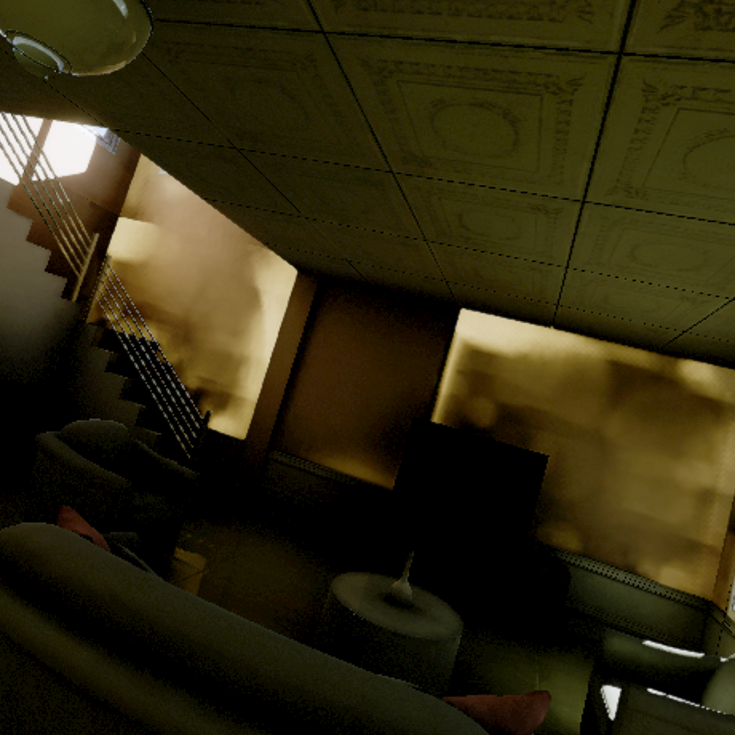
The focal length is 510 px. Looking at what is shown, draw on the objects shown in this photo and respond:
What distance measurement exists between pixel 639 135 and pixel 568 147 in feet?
0.94

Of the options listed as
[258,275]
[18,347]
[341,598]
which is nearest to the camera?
[341,598]

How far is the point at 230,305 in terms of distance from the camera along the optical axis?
641 centimetres

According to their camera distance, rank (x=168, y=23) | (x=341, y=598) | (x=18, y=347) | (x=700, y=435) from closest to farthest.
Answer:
(x=168, y=23) → (x=341, y=598) → (x=700, y=435) → (x=18, y=347)

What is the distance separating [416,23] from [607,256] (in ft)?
6.33

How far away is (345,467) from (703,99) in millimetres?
4761

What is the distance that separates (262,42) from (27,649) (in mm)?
2157

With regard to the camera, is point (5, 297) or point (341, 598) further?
point (5, 297)

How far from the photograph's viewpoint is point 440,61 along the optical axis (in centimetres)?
175

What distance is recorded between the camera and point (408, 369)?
5638mm

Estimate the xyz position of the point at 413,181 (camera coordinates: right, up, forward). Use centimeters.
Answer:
(25, 103, 277)

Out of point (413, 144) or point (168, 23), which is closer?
point (168, 23)

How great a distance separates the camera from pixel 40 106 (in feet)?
10.9

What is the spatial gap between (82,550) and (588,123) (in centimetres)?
228

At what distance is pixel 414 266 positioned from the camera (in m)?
4.43

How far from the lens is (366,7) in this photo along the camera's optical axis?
63.2 inches

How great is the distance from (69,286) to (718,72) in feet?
23.6

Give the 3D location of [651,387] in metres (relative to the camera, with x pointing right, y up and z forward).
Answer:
(2.78, -0.19, 4.89)

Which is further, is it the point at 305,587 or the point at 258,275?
the point at 258,275

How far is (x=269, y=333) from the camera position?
6.20 meters

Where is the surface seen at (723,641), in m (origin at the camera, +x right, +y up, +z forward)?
(2.89, -2.21, 4.10)

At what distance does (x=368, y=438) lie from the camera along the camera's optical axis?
567cm

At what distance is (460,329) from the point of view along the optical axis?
5521 mm
